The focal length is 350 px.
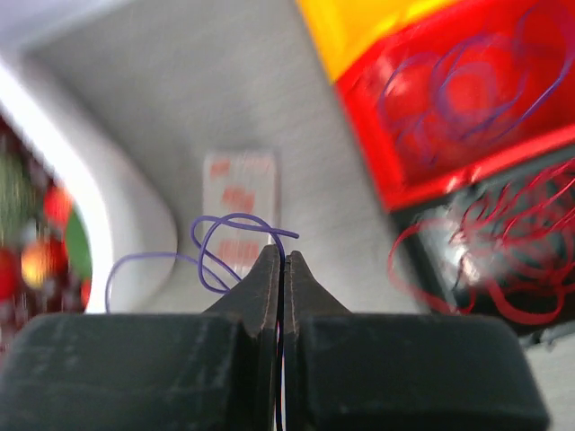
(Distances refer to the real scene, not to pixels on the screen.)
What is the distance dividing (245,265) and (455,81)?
0.249 meters

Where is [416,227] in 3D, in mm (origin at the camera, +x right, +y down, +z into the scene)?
(101, 10, 278)

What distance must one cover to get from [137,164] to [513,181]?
1.126ft

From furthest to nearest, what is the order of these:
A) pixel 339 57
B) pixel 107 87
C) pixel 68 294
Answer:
1. pixel 107 87
2. pixel 68 294
3. pixel 339 57

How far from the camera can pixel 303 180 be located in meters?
0.340

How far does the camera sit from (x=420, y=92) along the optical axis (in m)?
0.314

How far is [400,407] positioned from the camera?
3.0 centimetres

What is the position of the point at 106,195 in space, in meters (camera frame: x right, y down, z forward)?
(-0.122, -0.013, 0.233)

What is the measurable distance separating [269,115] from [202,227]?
0.420 ft

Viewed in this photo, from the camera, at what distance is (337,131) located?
0.333 m

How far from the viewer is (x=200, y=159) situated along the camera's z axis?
0.359 m

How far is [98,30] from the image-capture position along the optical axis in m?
0.381

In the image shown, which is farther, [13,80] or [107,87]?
[107,87]

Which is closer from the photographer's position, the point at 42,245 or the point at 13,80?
the point at 13,80

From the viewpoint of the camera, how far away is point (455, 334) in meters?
0.034

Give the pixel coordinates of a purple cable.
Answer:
(243, 216)

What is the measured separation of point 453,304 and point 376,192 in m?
0.116

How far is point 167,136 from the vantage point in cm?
36.6
